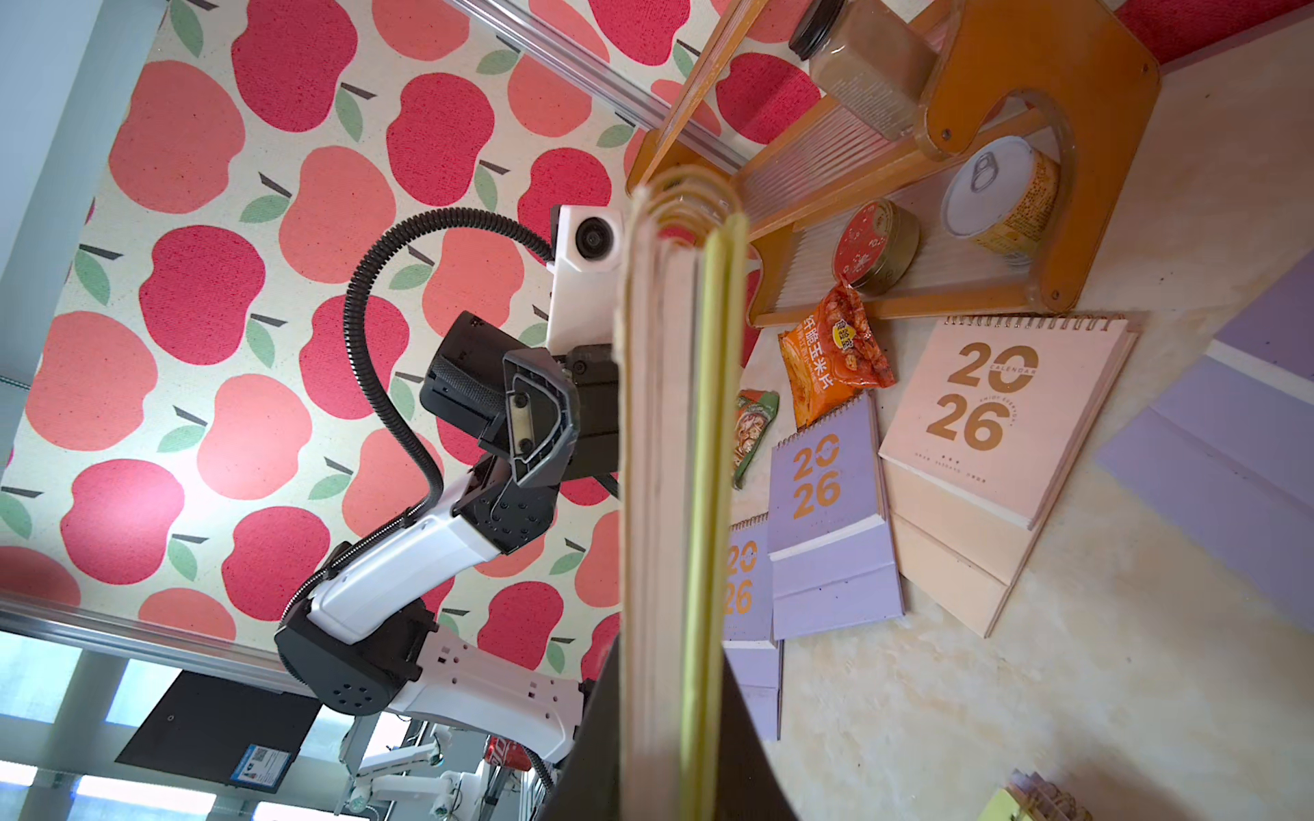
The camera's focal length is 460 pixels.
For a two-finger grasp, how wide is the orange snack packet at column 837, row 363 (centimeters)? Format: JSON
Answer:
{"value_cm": 10.8}
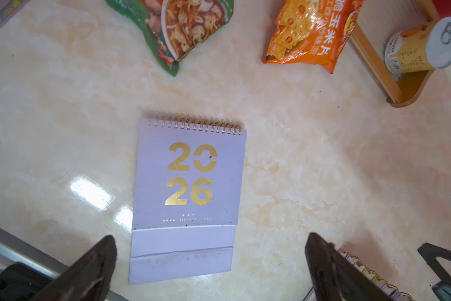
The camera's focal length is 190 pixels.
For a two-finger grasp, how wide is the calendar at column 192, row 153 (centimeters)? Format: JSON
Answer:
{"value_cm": 14.7}
